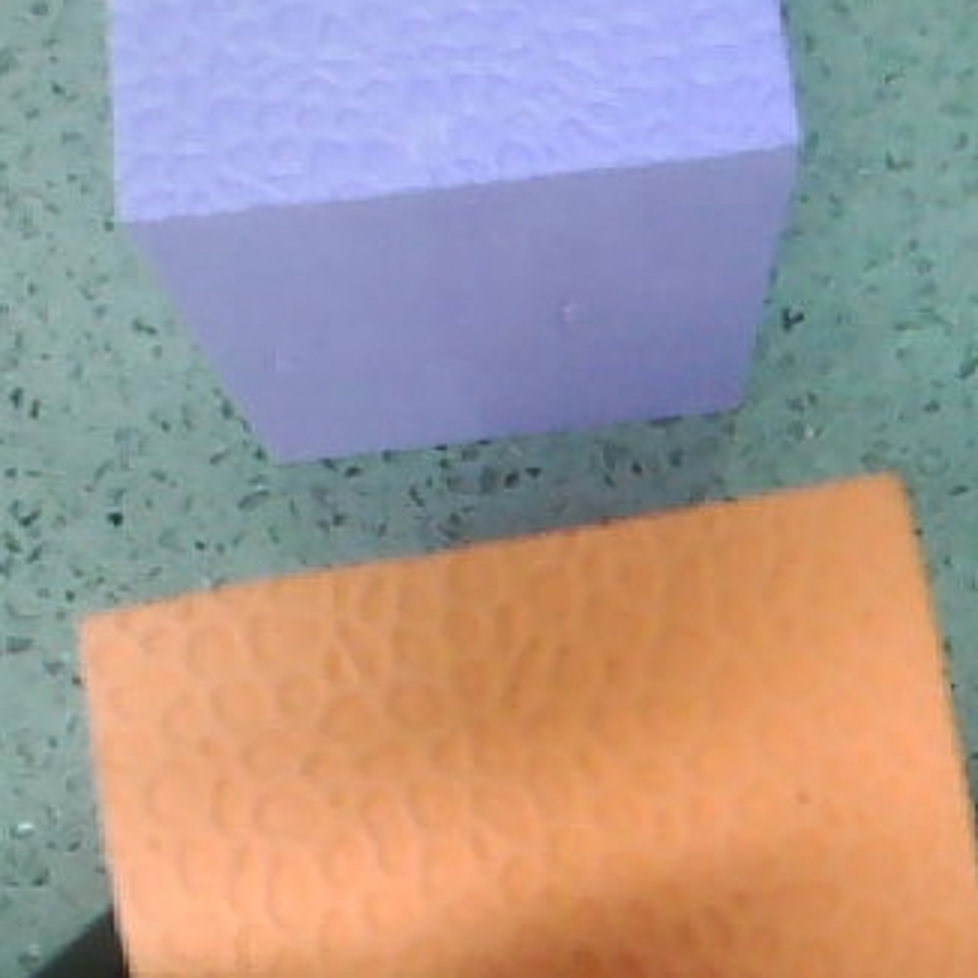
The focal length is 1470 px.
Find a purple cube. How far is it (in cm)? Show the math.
Position in the image: (439, 214)
Opposite edges: (124, 223), (784, 223)
Apparent size = 784 - 124 = 660 px
Real size ≈ 6.0 cm
Distance = focal length * real size / apparent size = 1470 * 6.0 / 660 = 13.4 cm
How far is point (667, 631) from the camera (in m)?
0.10
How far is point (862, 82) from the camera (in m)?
0.20
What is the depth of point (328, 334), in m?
0.15
